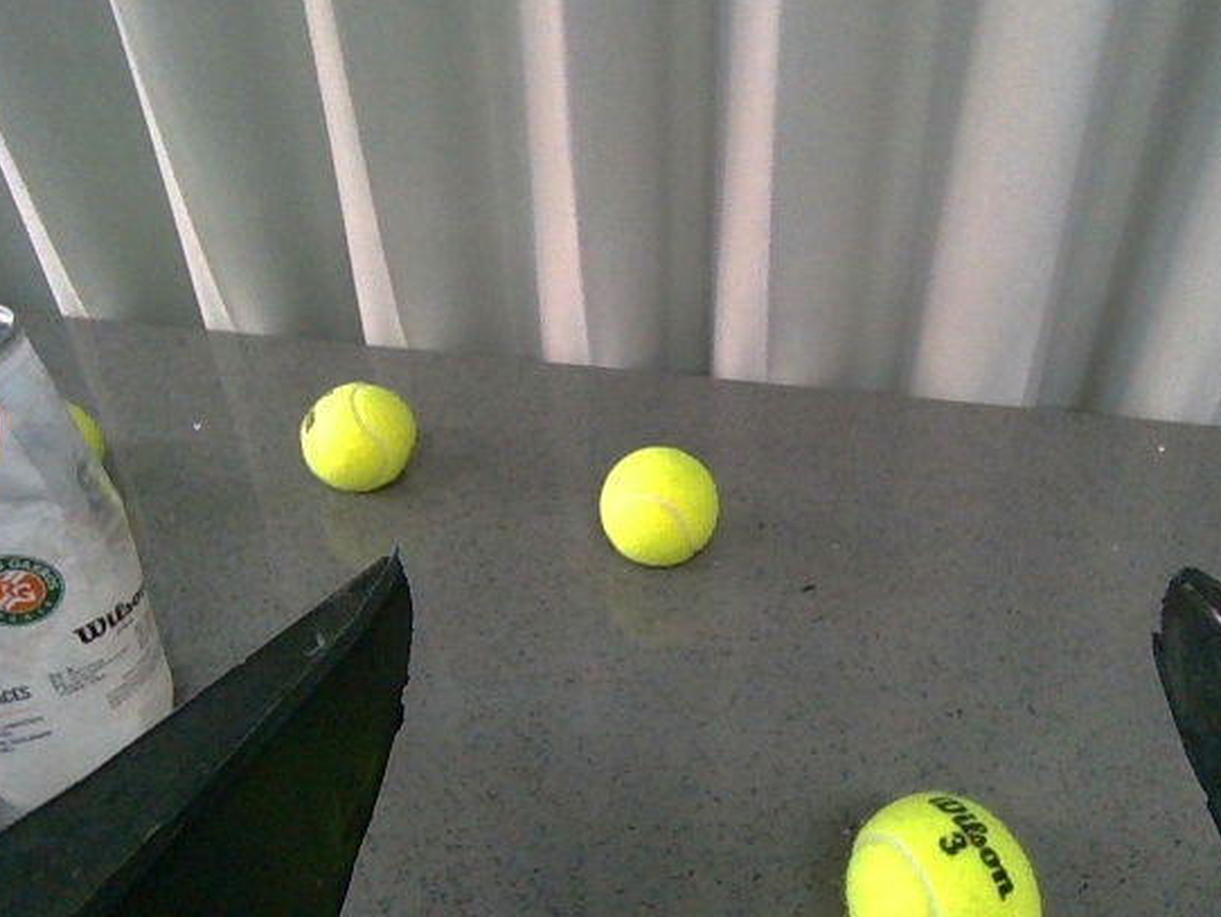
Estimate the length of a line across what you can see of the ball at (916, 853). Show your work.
Physical span ≈ 5.8 cm
Endpoints: (852, 853), (1023, 853)
Apparent span = 1023 − 852 = 171 px
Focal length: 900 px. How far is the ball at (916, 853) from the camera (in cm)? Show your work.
Distance from the camera = focal length × physical span ÷ apparent span = 900 × 5.8 ÷ 171 = 30.5 cm
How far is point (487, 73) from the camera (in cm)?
64.3
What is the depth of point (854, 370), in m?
0.71
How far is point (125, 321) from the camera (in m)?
0.77
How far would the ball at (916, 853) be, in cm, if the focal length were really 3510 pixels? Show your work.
Distance from the camera = focal length × physical span ÷ apparent span = 3510 × 5.8 ÷ 171 = 119.1 cm
